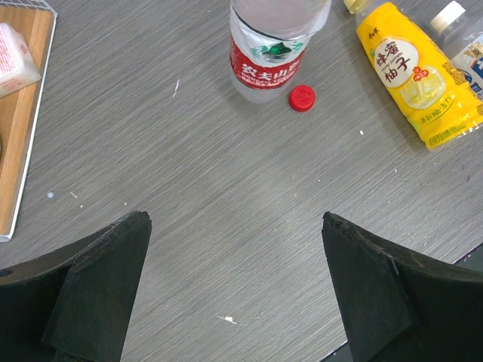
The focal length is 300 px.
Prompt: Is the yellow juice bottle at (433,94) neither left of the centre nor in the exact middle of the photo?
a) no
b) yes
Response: b) yes

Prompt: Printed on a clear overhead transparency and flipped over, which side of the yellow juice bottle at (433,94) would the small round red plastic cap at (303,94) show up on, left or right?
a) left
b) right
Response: b) right

